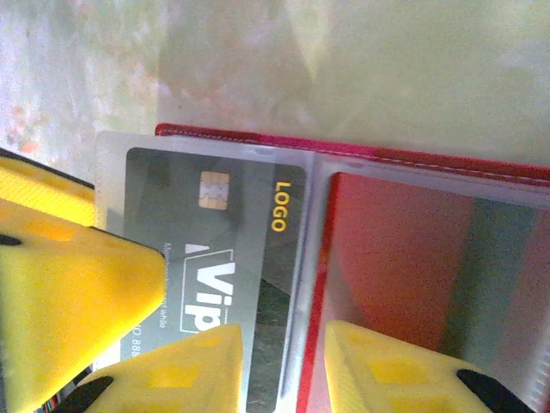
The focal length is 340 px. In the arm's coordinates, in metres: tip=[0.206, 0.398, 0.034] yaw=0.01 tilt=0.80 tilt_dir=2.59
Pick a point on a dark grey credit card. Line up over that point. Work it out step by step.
Dark grey credit card: pixel (222, 215)
Spot straight below the gripper: (309, 324)
Error right in the picture ≈ -0.021 m
Error up in the picture ≈ 0.034 m
Picture right, in the arm's axes = (cos(yaw), sin(yaw)) = (cos(0.01), sin(0.01)) = (1.000, 0.010)
Picture up, in the arm's axes = (-sin(yaw), cos(yaw)) = (-0.010, 1.000)
Move = error right × picture right + error up × picture up = -0.021 × (1.000, 0.010) + 0.034 × (-0.010, 1.000) = (-0.021, 0.034) m
New position = tip + move = (0.206, 0.398) + (-0.021, 0.034) = (0.185, 0.432) m
Length of the move = √((-0.021)² + 0.034²) = 0.040 m
Lined up before the move (within 0.02 m)? 0.040 ≥ 0.02, so no
